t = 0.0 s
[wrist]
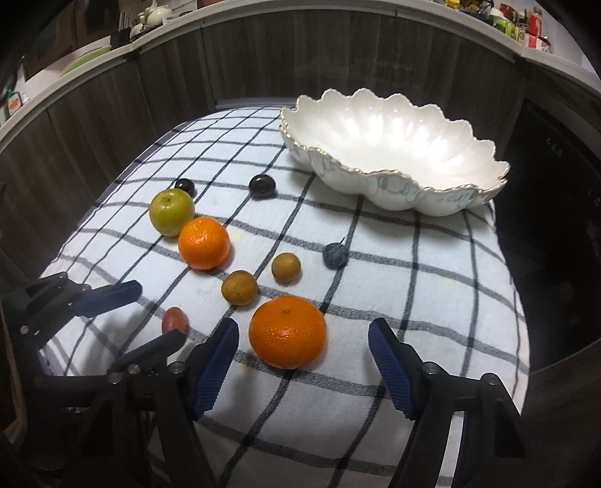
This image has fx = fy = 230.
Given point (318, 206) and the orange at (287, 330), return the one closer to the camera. Going with the orange at (287, 330).
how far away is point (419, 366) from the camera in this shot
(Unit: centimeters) The camera is 7.0cm from point (419, 366).
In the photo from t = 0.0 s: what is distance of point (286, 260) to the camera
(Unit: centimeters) It's about 17.0cm away.
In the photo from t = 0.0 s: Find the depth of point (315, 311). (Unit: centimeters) The depth is 13.3cm.
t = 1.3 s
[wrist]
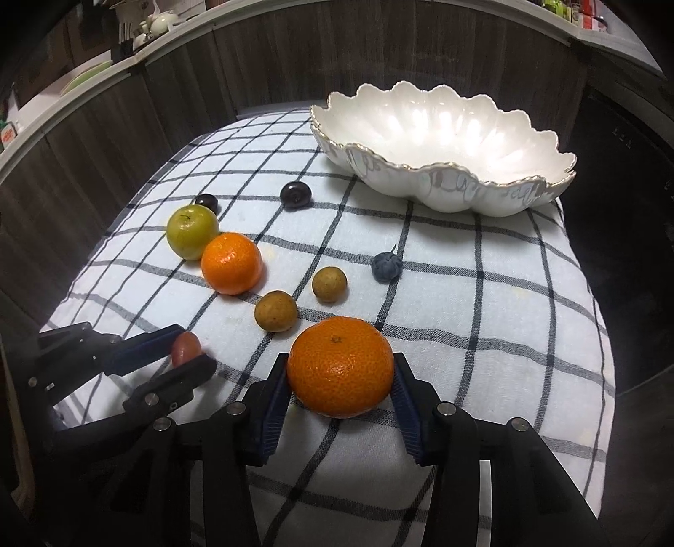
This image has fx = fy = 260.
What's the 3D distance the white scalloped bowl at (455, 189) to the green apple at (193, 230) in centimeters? Looks like 19.5cm.
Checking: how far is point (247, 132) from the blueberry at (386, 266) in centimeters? I'd say 36.7cm.
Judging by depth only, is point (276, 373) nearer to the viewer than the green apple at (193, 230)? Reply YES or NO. YES
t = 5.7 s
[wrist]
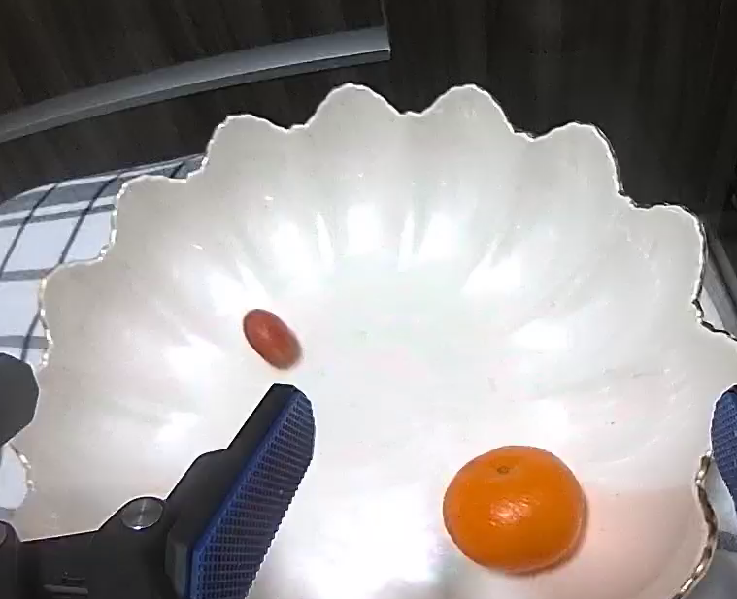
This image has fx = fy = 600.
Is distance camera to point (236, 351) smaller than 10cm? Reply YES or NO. NO
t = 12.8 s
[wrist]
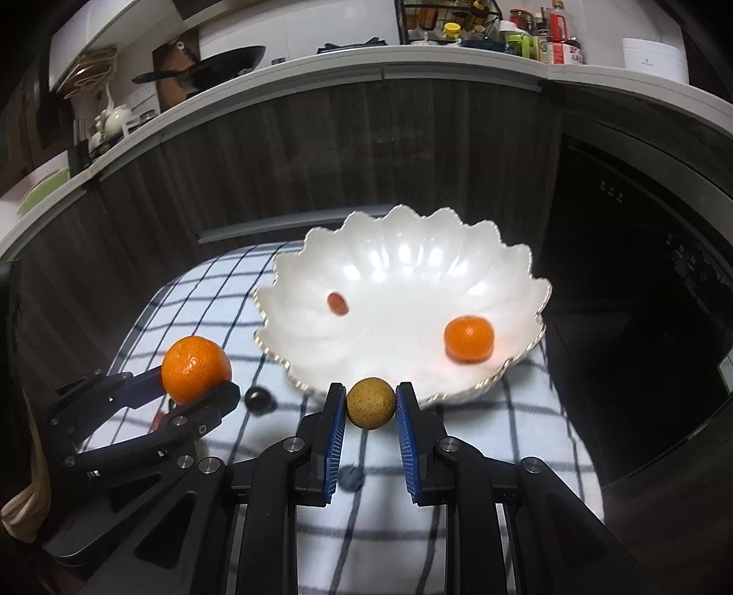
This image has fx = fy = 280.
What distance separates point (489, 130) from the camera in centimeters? 49.4cm.
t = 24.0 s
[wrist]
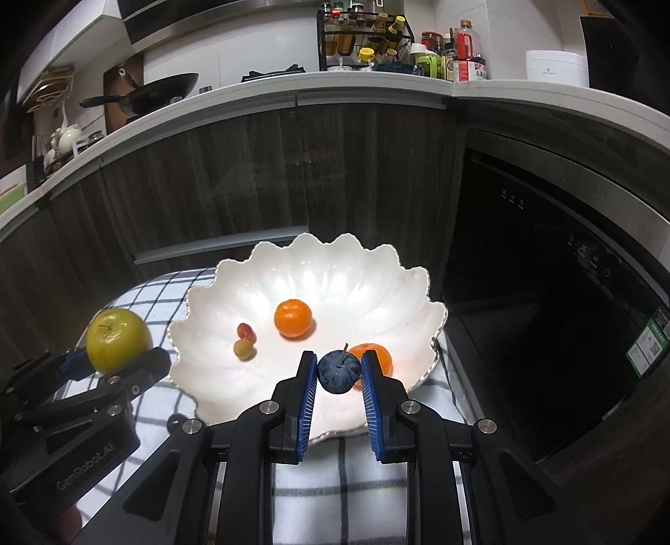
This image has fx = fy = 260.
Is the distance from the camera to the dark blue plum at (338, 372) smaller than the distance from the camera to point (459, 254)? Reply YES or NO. YES
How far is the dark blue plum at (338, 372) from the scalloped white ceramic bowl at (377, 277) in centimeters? Roughly 22.8cm.
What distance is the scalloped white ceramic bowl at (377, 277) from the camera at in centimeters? About 32.6cm from the camera.
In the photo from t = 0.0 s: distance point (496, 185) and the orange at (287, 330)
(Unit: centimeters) 23.2cm or so.
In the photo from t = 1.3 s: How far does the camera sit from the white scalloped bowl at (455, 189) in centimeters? I'd estimate 15.0cm.
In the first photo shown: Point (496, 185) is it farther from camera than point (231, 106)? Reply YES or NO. NO
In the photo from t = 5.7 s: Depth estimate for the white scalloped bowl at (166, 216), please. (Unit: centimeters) Depth: 29.2cm.
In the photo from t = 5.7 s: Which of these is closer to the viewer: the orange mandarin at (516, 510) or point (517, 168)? The orange mandarin at (516, 510) is in front.
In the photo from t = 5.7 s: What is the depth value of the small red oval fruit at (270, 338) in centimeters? 26.8cm or so.
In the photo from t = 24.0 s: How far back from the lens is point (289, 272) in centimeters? It's roughly 36.2cm from the lens.
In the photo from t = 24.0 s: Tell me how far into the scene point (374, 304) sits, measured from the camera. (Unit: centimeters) 32.0cm or so.
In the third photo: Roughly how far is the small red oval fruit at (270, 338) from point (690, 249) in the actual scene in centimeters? The distance is about 18.0cm.
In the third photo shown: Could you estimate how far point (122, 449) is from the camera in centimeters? The depth is 25.3cm.
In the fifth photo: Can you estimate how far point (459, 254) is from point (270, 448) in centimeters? About 70.8cm apart.
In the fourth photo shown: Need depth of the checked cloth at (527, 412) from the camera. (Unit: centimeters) About 20.5cm.
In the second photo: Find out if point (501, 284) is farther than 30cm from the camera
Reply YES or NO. NO
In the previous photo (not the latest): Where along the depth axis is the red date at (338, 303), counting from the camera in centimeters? It's about 31.4cm away.
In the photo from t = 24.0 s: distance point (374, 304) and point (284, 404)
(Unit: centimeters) It comes to 24.8cm.
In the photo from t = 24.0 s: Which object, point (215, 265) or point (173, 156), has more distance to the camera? Point (215, 265) is farther.
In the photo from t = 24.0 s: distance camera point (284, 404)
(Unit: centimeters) The depth is 8.2cm.
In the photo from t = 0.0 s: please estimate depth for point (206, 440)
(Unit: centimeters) It's roughly 10.5cm from the lens.
